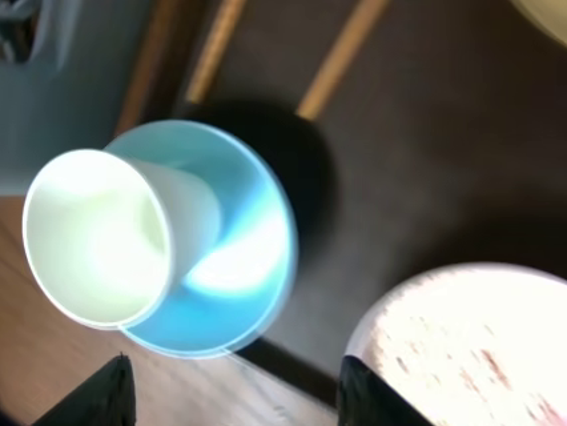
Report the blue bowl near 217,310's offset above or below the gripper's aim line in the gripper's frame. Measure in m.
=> down by 0.072m
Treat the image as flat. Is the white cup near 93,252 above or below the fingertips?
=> above
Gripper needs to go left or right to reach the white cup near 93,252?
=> left
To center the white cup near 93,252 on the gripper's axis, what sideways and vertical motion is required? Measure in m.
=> left by 0.066m, down by 0.022m
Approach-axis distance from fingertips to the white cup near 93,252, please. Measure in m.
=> around 0.112m
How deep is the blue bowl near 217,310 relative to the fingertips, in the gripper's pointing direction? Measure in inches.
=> around 5.4in
